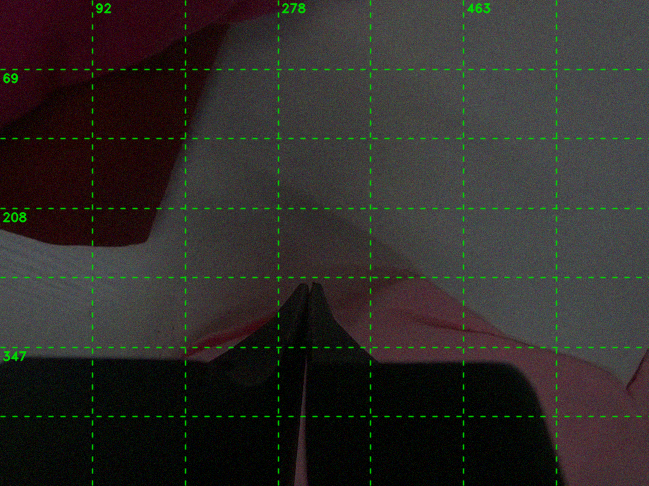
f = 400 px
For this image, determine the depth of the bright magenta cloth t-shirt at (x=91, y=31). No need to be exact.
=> About 10cm.
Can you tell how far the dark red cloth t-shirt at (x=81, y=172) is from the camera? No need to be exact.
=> About 13cm.
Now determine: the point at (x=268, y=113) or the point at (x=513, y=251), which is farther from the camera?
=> The point at (x=513, y=251).
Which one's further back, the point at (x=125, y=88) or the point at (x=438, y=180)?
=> The point at (x=438, y=180).
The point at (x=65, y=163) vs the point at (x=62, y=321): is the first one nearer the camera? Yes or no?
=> Yes.
